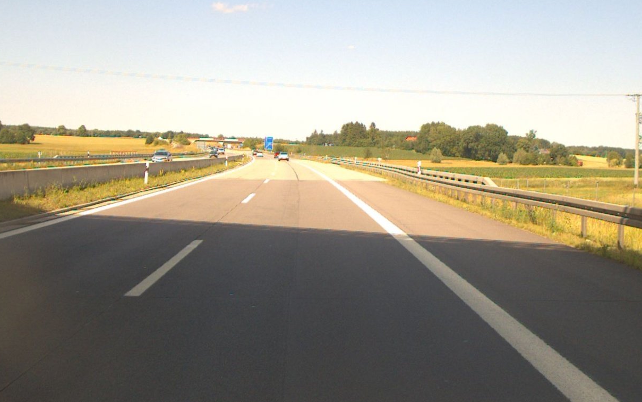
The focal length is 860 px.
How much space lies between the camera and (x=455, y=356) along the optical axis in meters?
6.62

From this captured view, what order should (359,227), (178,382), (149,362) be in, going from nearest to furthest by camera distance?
(178,382)
(149,362)
(359,227)

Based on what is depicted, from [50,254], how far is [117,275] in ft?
8.96

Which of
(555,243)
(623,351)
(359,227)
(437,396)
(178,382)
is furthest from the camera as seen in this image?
(359,227)

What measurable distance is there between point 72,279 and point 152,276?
962 mm

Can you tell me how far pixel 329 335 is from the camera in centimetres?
738

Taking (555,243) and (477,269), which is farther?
(555,243)

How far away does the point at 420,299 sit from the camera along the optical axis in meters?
9.34

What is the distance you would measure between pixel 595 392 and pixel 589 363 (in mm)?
565

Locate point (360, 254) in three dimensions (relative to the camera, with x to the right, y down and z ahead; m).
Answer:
(0.62, 0.79, 13.31)

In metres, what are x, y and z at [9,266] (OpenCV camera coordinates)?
(-4.18, 0.83, 11.58)

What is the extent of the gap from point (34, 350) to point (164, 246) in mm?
7641

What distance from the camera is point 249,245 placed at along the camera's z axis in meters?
14.5

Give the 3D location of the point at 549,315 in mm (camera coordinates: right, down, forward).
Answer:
(2213, 1050, 8361)

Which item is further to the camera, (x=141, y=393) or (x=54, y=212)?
(x=54, y=212)

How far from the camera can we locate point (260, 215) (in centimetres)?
2150

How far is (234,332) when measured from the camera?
757 cm

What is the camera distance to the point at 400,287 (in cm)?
1010

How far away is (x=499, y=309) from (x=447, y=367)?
2.54m

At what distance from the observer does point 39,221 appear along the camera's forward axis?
19660 millimetres

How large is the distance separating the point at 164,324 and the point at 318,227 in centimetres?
1030

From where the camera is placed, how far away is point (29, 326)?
7.71 m
